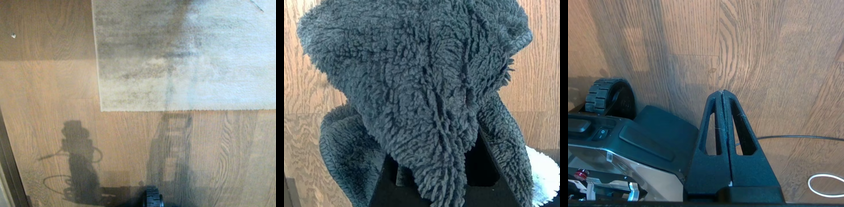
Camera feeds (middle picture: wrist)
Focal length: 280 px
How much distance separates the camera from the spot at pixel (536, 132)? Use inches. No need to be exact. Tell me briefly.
In this image, the depth of the spot at pixel (536, 132) is roughly 21 in.

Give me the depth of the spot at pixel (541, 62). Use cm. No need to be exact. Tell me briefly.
The depth of the spot at pixel (541, 62) is 49 cm.

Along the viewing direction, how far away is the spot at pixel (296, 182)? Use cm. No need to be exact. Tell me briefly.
The camera sees the spot at pixel (296, 182) at a depth of 56 cm.

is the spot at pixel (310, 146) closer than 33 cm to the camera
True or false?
false

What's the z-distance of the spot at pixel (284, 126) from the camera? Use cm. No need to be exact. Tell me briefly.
The camera is separated from the spot at pixel (284, 126) by 51 cm.

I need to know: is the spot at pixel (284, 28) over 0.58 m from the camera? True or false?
false

